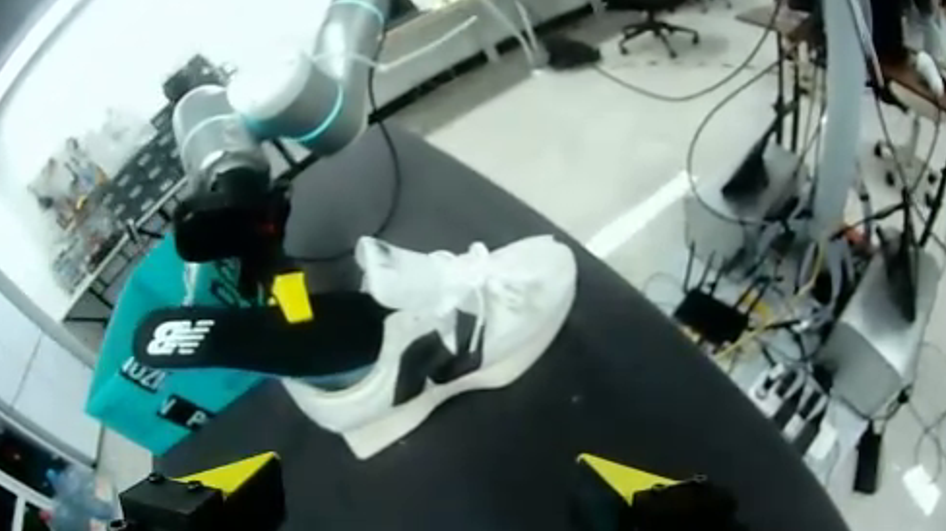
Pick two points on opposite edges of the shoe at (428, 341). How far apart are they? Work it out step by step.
True span ≈ 23.2 cm
Edges: (366, 458), (481, 245)
Apparent span = √((481 - 366)² + (458 - 245)²) = 242 px
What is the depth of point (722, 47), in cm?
190.0
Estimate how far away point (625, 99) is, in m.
1.945
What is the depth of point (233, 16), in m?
2.148
